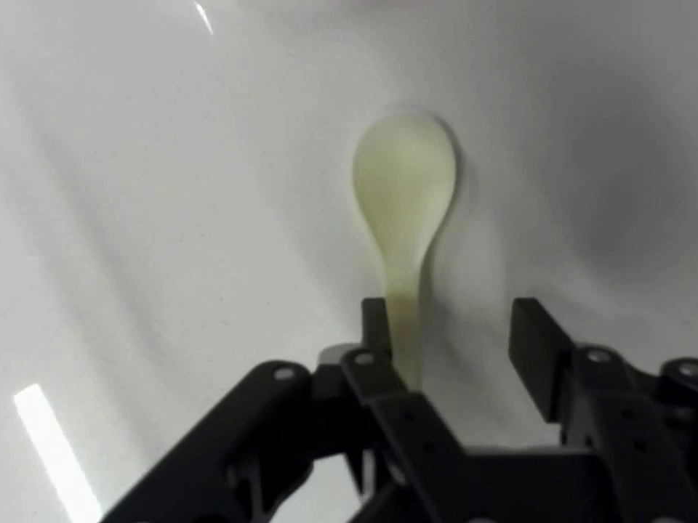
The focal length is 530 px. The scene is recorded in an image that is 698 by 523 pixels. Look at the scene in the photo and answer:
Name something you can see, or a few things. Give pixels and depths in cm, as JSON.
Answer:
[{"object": "spoon", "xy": [404, 240], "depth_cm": 18.5}]

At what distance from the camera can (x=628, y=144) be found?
0.191m

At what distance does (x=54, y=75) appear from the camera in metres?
0.193

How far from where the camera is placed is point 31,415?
0.591ft

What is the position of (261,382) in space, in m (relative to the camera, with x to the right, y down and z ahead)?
(-0.019, 0.026, 0.114)

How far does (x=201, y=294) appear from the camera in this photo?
0.185 m

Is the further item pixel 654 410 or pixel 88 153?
pixel 88 153

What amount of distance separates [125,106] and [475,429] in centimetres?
16.7

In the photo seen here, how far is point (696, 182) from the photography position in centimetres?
18.9

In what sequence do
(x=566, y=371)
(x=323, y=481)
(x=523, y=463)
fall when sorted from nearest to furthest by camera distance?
1. (x=523, y=463)
2. (x=566, y=371)
3. (x=323, y=481)

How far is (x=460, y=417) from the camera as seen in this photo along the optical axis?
0.593ft

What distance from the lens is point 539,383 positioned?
0.471 feet

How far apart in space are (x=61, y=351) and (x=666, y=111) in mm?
229

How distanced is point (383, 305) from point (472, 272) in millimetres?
44

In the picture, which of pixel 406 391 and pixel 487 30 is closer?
pixel 406 391

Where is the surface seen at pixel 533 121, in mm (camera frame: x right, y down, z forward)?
(66, -50, 192)

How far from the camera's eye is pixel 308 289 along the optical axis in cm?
18.5

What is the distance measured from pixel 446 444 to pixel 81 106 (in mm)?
174
